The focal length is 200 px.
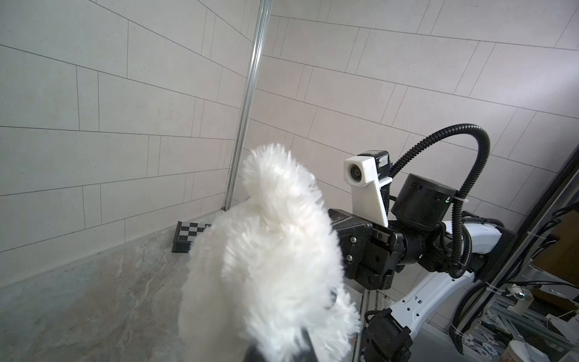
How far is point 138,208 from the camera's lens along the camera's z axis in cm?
67.1

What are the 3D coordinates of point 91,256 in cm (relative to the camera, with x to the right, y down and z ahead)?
(-54.9, 17.3, 58.9)

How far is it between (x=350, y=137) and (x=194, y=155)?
600 mm

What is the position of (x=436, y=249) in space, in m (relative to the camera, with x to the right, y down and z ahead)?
(0.224, 0.076, 0.288)

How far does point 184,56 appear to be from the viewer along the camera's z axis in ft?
2.012

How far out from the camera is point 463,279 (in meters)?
0.455

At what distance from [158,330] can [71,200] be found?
1.231 ft

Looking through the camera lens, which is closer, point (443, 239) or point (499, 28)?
point (443, 239)

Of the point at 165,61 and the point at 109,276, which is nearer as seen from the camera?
the point at 109,276

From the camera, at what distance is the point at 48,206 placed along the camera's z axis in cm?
47.5

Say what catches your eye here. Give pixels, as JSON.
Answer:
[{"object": "teddy bear", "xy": [266, 266]}]

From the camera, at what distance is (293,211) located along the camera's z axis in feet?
0.299

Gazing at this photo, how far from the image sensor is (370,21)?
669 millimetres

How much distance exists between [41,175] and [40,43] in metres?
0.249

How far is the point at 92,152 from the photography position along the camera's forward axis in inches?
20.09

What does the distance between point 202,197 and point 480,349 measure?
1141mm

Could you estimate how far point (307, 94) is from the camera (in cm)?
80.0
